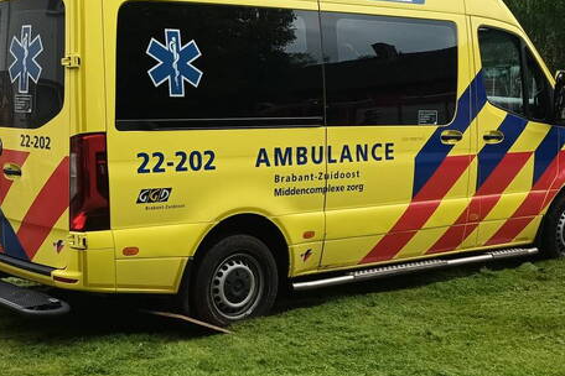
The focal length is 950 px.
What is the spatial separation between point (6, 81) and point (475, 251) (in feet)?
13.5

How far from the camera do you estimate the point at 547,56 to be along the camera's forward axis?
117 ft

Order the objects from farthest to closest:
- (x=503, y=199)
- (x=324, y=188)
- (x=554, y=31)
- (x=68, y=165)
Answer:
(x=554, y=31) → (x=503, y=199) → (x=324, y=188) → (x=68, y=165)

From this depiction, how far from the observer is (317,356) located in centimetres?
573

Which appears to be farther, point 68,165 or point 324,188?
point 324,188

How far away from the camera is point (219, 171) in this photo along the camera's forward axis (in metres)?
6.12

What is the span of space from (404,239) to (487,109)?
1.32m

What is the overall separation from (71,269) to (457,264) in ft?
11.2

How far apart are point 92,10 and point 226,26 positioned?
0.94 m

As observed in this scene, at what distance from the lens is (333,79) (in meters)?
6.71

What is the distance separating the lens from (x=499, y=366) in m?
5.56

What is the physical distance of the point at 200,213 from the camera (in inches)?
239

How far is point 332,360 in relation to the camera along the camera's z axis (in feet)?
18.6

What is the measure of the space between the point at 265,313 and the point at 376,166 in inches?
53.6

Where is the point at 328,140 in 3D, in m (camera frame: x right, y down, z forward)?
(0.32, -0.33, 6.69)

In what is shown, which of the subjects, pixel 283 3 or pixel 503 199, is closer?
pixel 283 3

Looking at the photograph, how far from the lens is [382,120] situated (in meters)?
7.03

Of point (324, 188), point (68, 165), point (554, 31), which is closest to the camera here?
point (68, 165)

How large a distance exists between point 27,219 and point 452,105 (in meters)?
3.42

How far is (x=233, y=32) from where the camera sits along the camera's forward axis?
6169 millimetres

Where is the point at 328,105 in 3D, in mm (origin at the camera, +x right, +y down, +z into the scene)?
(319, -570, 6698)

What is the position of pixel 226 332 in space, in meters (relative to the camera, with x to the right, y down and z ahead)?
(-0.37, 0.95, 6.21)
